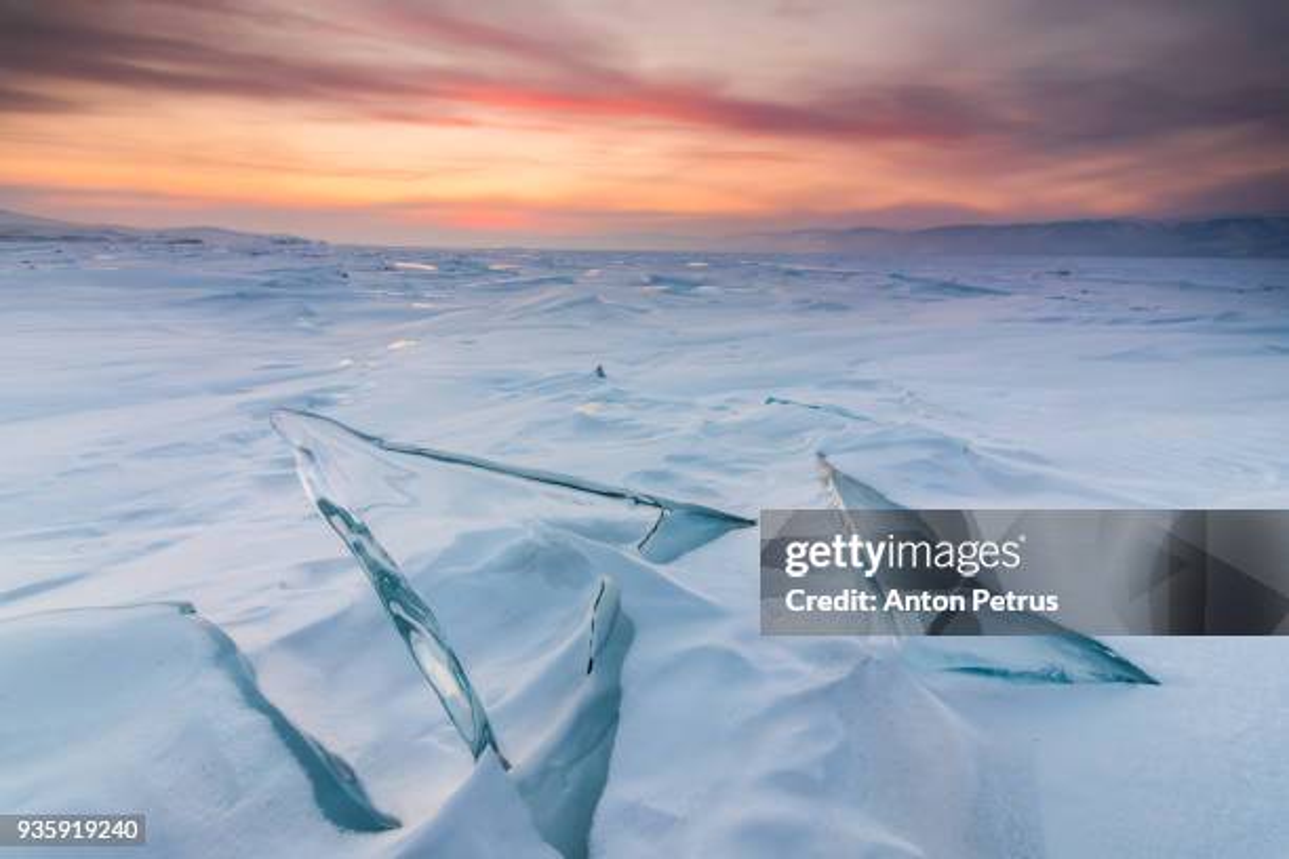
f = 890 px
Question: Estimate how far the spot at x=969, y=666 lies from the blue ice shard at x=993, y=632 in the physical scene.
Answer: 0.14 meters

Question: Tell me the distance from the viewpoint to the blue ice shard at x=993, y=632.
Answer: 1.86 meters

Question: Estimate, in the real 3D scene, the distance from the spot at x=1098, y=721 to the spot at x=940, y=651.
Answer: 0.30 meters

Question: Is the spot at x=1098, y=721 at less than 4 meters from the camera?
Answer: Yes

